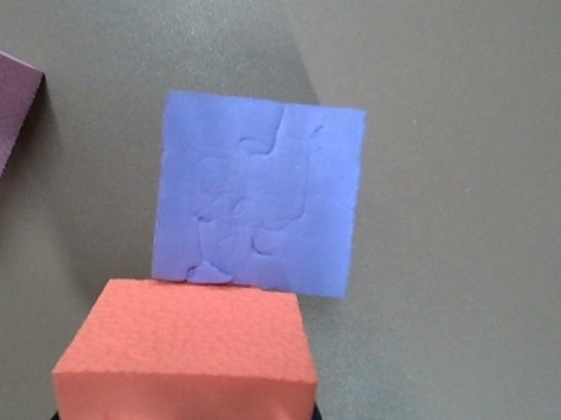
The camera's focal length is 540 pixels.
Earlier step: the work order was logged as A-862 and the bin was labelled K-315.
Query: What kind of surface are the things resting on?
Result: They are on a smooth, plain grey surface.
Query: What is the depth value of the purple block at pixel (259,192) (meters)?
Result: About 0.168m.
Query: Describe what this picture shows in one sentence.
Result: A coral-red block is at the bottom of the view, next to a blue-violet square block with a creased surface, and part of a purple object shows at the left edge, all on a plain grey surface.
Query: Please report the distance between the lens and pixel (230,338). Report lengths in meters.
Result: About 0.131m.
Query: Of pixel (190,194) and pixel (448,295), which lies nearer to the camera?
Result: Pixel (190,194).
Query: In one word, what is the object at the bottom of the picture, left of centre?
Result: Block
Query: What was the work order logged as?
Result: The work order was logged as A-862.
